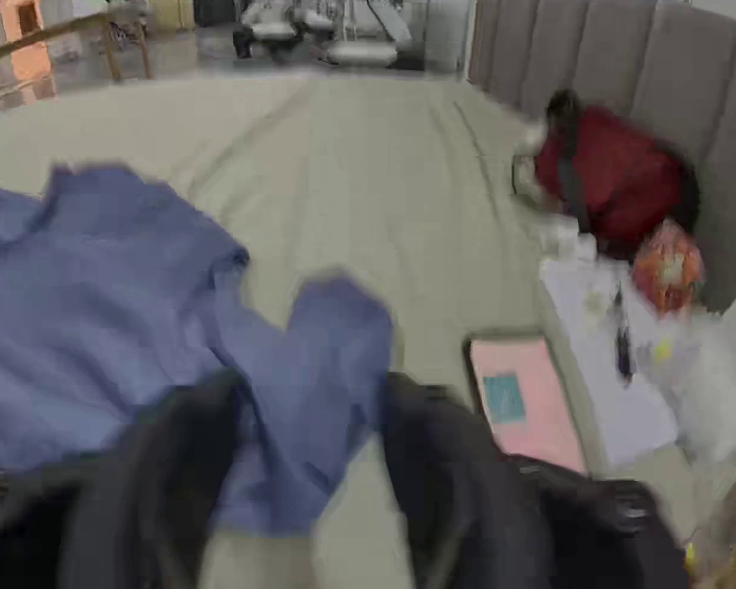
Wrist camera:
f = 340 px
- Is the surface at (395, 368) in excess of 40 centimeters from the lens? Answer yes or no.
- no
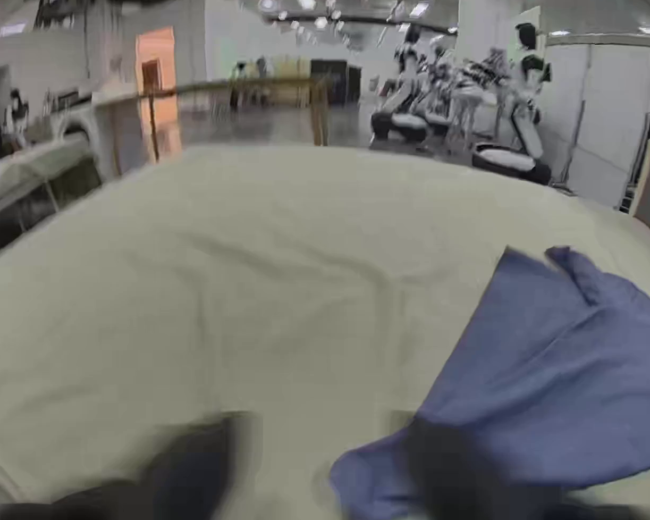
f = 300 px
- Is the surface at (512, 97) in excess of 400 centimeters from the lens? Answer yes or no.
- no
